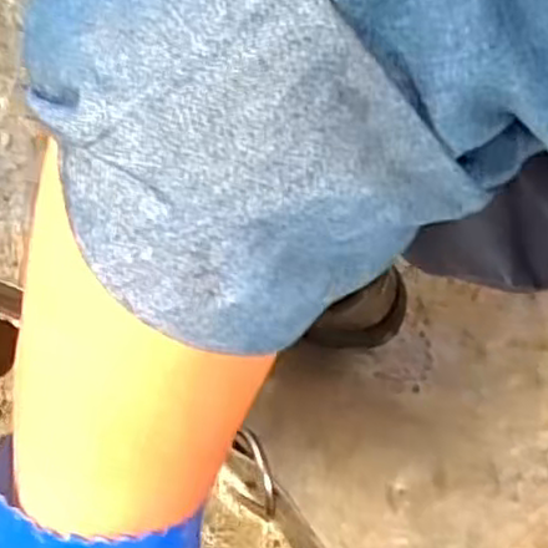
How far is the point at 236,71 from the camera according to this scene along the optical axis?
14.9 cm

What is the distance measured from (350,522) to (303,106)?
1.988 ft

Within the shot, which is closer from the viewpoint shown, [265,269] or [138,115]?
[138,115]

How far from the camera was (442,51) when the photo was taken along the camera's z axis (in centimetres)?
14.8

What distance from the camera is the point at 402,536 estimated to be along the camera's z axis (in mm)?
716

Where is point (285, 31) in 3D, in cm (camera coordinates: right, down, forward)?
(0.2, -4.1, 14.5)

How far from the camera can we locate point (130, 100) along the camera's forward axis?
153 mm

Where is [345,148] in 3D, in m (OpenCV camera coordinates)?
(0.013, -0.023, 0.160)

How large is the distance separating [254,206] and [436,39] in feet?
0.142

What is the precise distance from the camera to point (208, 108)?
15.2 centimetres

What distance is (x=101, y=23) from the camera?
0.513ft

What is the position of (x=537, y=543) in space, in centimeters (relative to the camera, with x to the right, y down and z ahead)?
(21.1, 21.8, 72.7)

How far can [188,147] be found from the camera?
15.5 cm

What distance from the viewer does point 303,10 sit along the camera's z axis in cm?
14.3

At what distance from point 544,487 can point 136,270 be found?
25.44 inches

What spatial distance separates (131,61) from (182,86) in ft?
0.036

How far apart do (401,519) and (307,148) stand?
2.015 ft

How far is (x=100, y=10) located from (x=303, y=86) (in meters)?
0.042

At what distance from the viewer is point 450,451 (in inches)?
29.23
